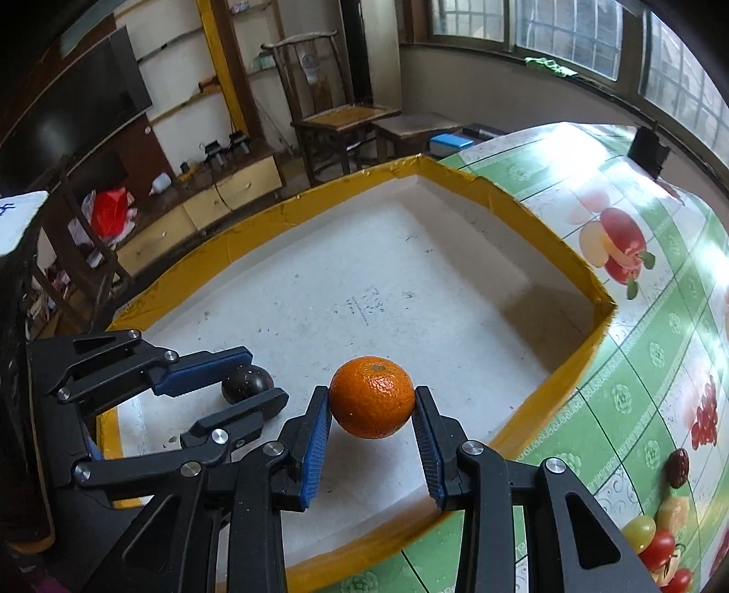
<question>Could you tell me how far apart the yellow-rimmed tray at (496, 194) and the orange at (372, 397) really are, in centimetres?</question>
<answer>Approx. 14.9 cm</answer>
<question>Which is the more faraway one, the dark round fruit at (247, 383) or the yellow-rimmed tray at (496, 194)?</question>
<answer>The yellow-rimmed tray</answer>
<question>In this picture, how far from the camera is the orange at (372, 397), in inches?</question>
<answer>Approx. 4.0 in</answer>
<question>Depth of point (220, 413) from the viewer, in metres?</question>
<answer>Approx. 0.104 m</answer>
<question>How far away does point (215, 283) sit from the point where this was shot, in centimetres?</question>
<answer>Approx. 18.2 cm</answer>
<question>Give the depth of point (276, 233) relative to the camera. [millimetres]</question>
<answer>Approx. 183 mm</answer>
